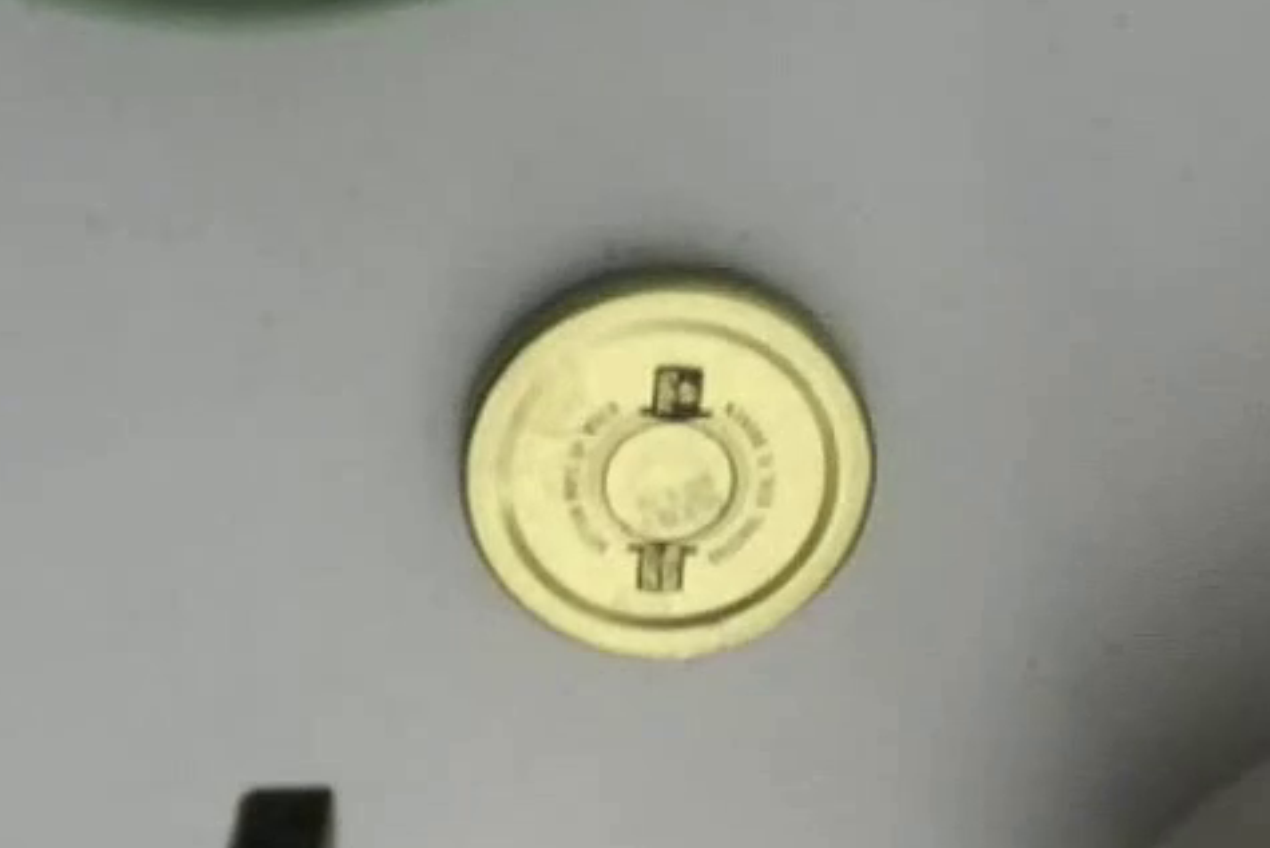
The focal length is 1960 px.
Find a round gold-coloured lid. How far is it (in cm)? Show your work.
Location: (675, 426)
Opposite edges: (466, 466), (872, 466)
Span in pixels = 872 − 466 = 406 px
Real span ≈ 6.5 cm
Depth = focal length × real span / span in pixels = 1960 × 6.5 / 406 = 31.4 cm
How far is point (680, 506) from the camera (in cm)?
31.6
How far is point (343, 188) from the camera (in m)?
0.300
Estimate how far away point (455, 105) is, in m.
0.294
